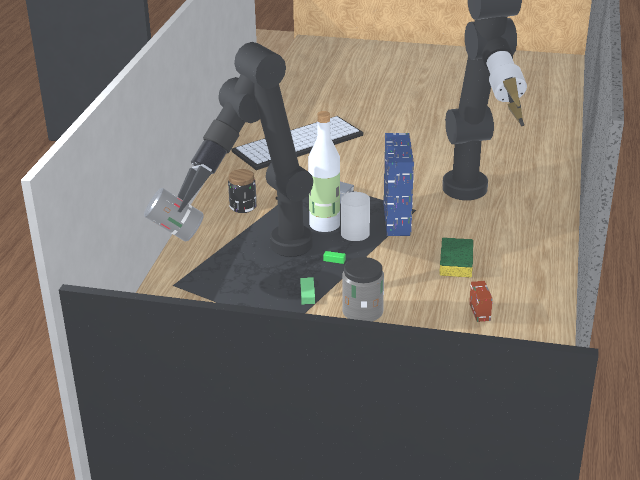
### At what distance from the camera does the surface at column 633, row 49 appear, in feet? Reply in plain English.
The surface at column 633, row 49 is at a depth of 17.3 feet.

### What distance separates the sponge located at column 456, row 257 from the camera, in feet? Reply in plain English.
The z-distance from the camera to the sponge located at column 456, row 257 is 8.2 feet.

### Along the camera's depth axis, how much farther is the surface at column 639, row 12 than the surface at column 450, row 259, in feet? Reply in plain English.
Relative to the camera, the surface at column 639, row 12 is deeper than the surface at column 450, row 259 by 10.5 feet.

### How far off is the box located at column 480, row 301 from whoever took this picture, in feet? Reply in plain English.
The range from the camera to the box located at column 480, row 301 is 7.6 feet.

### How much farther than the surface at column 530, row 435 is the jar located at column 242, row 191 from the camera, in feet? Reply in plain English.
The jar located at column 242, row 191 sits deeper in the scene than the surface at column 530, row 435, by 2.3 feet.

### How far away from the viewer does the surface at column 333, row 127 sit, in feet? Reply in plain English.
The surface at column 333, row 127 is at a depth of 10.2 feet.

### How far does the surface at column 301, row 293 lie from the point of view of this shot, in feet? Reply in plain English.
In camera coordinates, the surface at column 301, row 293 has a depth of 7.9 feet.

